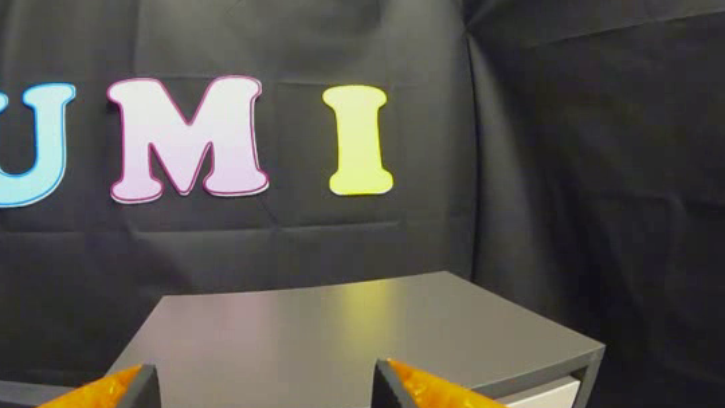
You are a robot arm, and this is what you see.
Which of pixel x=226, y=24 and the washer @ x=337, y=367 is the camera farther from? Farther: pixel x=226, y=24
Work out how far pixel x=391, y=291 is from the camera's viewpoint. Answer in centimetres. I'd say 53.1 cm.
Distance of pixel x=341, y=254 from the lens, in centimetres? 103.8 cm, roughly.
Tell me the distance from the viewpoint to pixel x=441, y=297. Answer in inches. 19.7 in.
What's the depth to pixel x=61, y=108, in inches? That's 31.1 in.
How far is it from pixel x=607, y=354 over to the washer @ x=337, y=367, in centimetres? Looks like 79.6 cm.
